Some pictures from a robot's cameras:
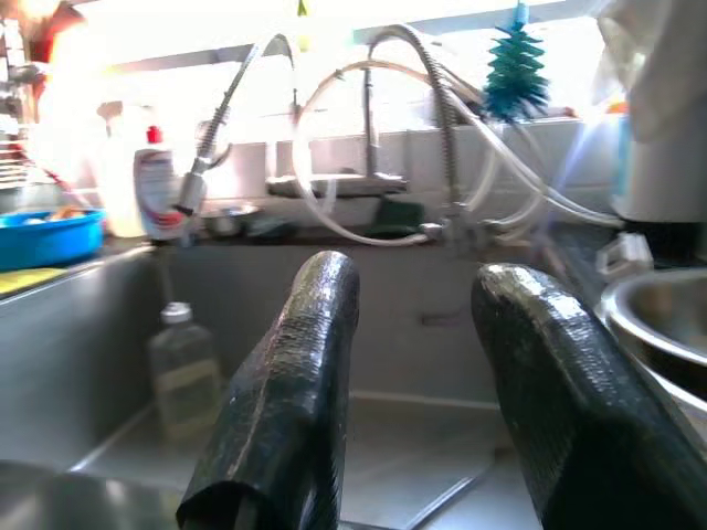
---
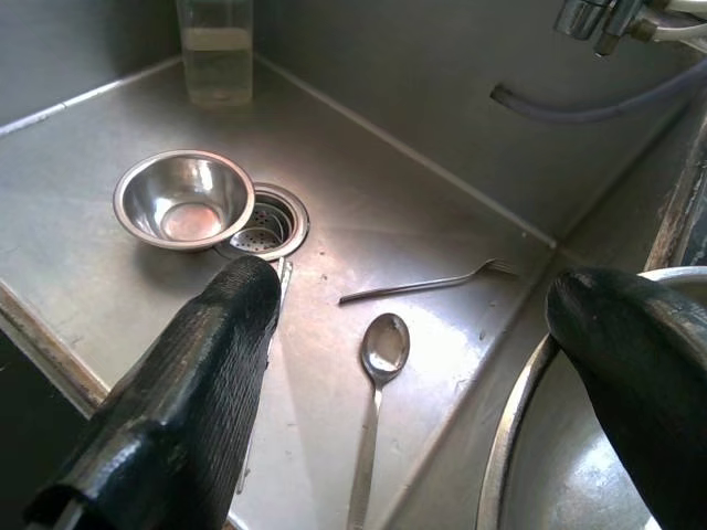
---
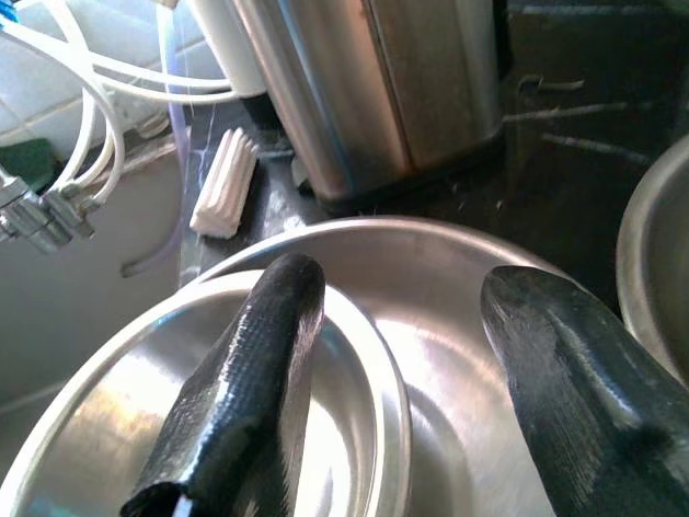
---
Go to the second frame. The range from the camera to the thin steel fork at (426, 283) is 17 inches.
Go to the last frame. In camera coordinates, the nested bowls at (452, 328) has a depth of 6 inches.
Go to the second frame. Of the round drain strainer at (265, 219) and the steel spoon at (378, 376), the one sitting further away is the round drain strainer.
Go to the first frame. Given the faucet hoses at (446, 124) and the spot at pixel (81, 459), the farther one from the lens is the spot at pixel (81, 459).
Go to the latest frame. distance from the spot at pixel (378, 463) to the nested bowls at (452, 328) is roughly 3 inches
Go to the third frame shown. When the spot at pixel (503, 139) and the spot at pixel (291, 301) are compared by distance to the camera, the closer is the spot at pixel (291, 301).
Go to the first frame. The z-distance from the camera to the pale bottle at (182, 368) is 22 inches.
